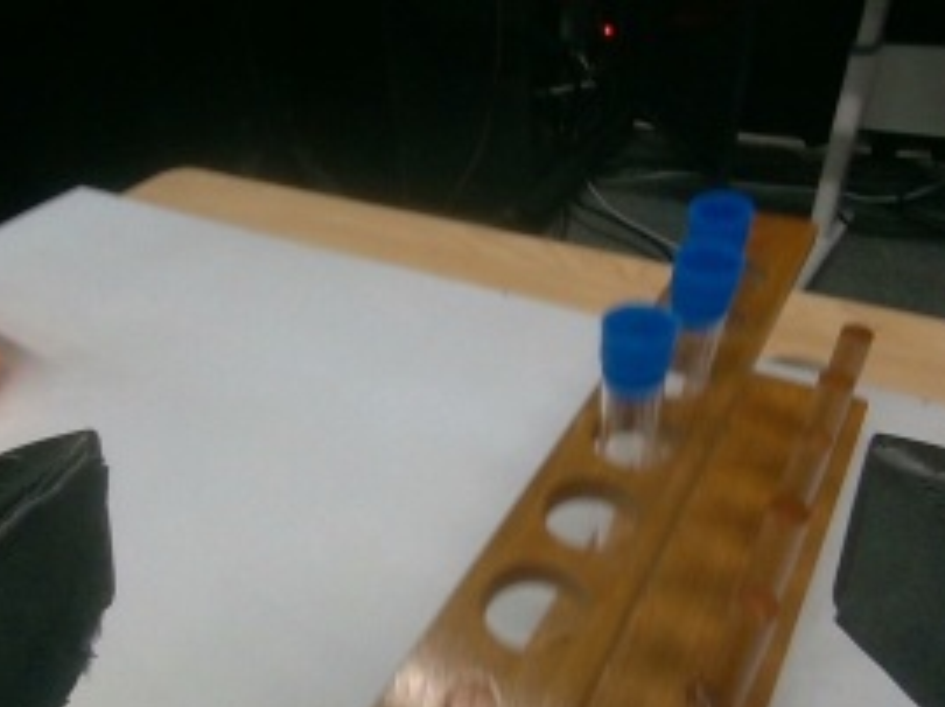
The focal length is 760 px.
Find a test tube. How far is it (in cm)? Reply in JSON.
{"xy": [638, 327], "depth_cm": 16.7}
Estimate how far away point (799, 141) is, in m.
1.94
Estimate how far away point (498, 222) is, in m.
1.72
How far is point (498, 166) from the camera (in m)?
1.63
